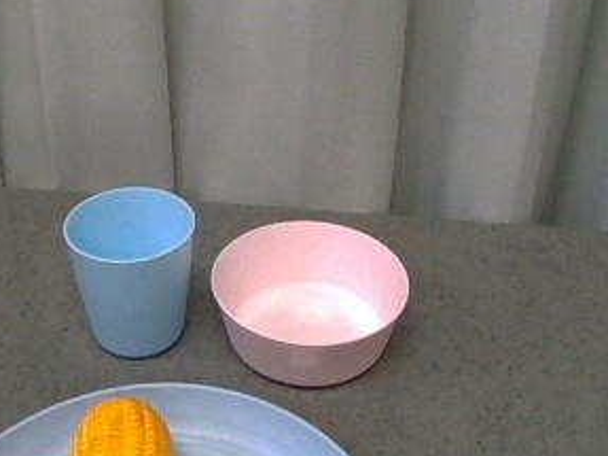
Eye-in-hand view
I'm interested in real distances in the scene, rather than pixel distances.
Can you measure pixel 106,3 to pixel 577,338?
382 mm.
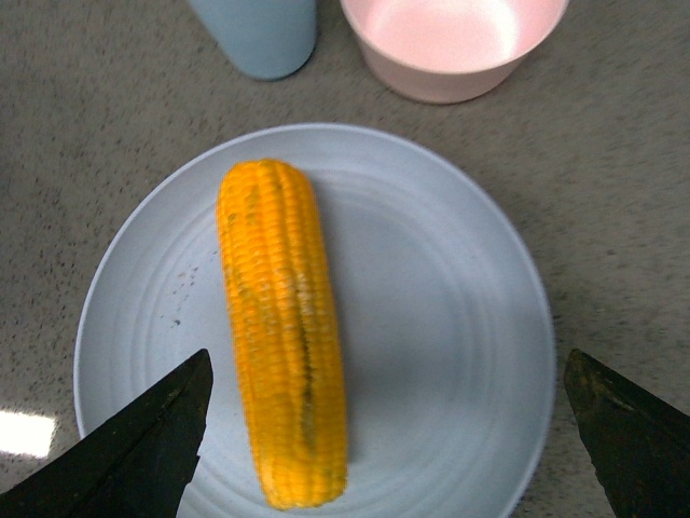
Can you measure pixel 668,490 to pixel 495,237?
144 mm.
